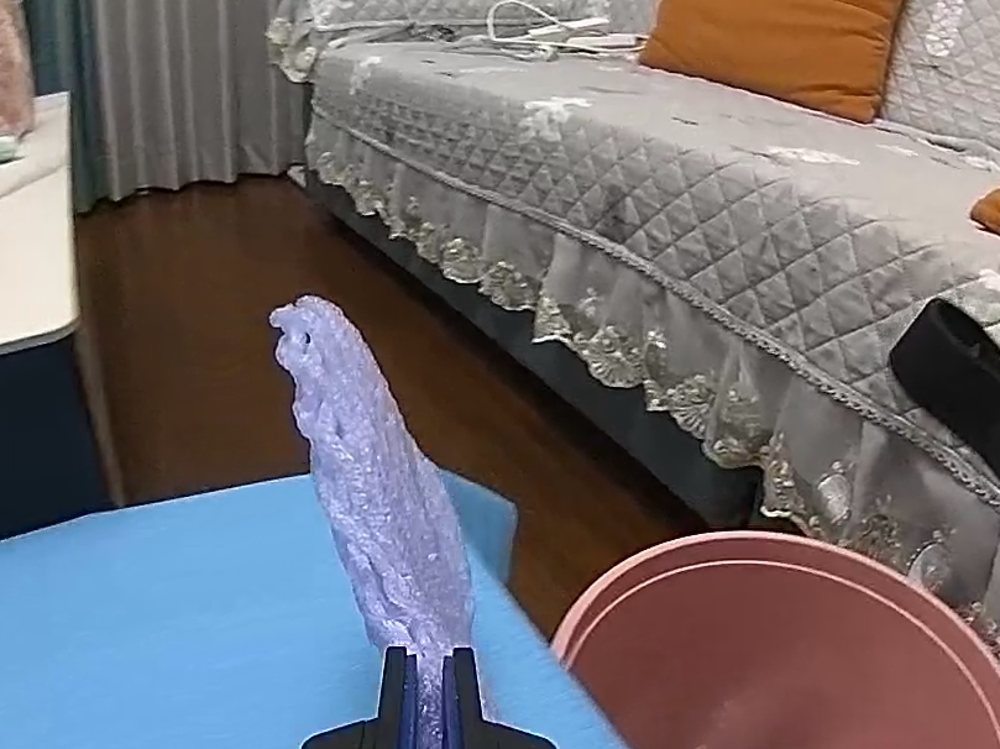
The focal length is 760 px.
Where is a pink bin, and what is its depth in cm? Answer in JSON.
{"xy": [757, 664], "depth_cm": 42.0}
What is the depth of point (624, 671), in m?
0.392
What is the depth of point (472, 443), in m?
0.969
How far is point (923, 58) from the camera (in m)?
0.890
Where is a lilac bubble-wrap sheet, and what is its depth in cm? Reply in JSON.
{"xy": [386, 502], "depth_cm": 16.3}
